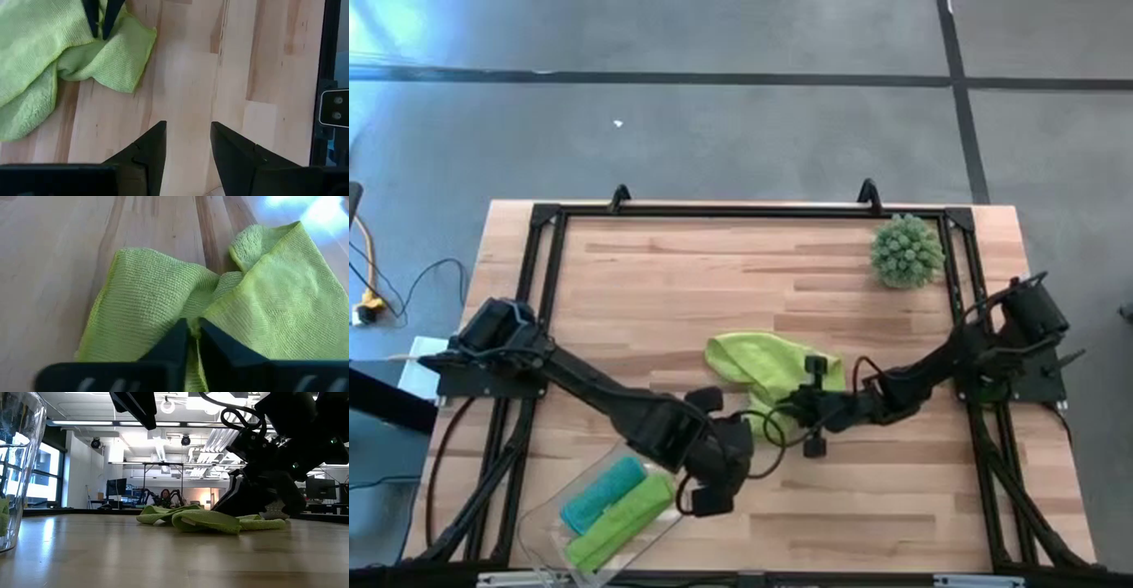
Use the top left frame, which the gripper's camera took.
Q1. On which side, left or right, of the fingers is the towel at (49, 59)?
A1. Left.

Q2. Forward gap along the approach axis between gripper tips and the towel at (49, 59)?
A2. 4.9 inches.

